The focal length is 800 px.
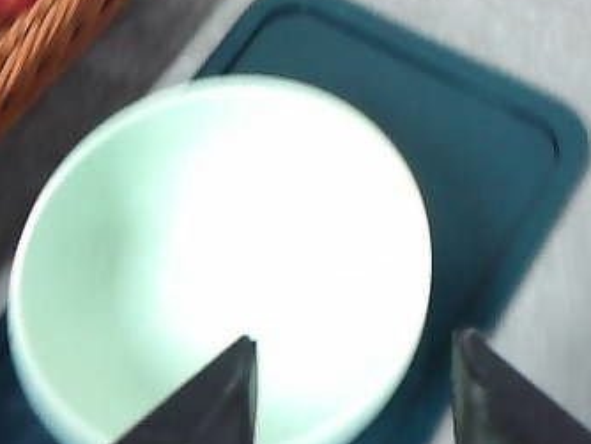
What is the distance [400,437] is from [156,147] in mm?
134

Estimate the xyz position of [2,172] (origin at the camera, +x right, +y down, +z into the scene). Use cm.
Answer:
(-12.4, -2.2, 35.1)

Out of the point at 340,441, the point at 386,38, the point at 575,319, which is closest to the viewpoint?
the point at 340,441

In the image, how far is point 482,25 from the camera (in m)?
0.34

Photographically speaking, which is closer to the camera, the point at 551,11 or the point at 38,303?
the point at 38,303

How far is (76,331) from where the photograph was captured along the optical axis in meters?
0.28

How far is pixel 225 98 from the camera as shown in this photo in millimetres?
278

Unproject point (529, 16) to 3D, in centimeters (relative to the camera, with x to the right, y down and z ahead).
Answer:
(10.3, -9.0, 34.0)

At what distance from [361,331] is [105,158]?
0.351 ft

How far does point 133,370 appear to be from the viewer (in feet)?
0.95

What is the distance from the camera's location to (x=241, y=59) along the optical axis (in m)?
0.35

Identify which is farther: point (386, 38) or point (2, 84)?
point (386, 38)

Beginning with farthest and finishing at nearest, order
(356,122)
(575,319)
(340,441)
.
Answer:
(575,319) > (356,122) > (340,441)

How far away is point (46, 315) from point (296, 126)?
10.4 centimetres

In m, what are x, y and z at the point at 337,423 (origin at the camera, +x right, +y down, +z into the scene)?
(0.012, 0.059, 0.237)

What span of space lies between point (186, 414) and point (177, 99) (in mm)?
191

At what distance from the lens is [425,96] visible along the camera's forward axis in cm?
33.1

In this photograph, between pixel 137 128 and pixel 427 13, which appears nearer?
pixel 137 128

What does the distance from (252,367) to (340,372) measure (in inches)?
6.26

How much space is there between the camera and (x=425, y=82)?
1.093ft

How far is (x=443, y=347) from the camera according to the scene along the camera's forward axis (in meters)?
0.30

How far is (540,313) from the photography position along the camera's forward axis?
0.30 m

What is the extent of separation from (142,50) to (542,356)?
0.21 m
